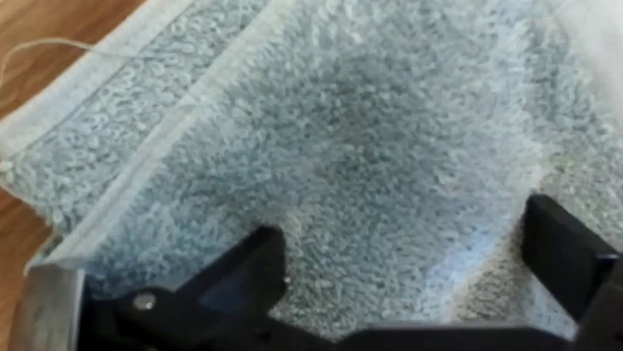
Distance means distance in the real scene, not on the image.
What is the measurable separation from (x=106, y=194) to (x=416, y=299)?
10.3cm

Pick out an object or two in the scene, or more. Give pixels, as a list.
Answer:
- pale loose thread (46, 42)

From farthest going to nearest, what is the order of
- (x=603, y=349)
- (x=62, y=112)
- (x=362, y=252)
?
1. (x=362, y=252)
2. (x=62, y=112)
3. (x=603, y=349)

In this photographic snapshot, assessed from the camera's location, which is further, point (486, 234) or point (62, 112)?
point (486, 234)

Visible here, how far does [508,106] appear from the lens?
15.7cm

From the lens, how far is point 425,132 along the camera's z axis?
14.9cm

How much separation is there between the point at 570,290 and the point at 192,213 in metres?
0.108

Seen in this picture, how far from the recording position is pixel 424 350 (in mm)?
91

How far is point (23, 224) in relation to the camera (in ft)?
0.448

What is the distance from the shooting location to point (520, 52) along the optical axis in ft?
0.505

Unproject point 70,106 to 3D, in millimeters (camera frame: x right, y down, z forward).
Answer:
(-65, -18, 130)

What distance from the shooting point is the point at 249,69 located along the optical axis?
136 millimetres

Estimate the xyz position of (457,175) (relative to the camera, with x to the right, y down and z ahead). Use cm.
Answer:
(4.6, 0.0, 15.5)

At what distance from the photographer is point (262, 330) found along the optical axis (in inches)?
3.50

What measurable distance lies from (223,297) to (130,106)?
0.062 meters

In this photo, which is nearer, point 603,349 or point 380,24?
point 603,349

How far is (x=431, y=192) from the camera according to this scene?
0.509 ft

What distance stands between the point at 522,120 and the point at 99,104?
0.424 feet
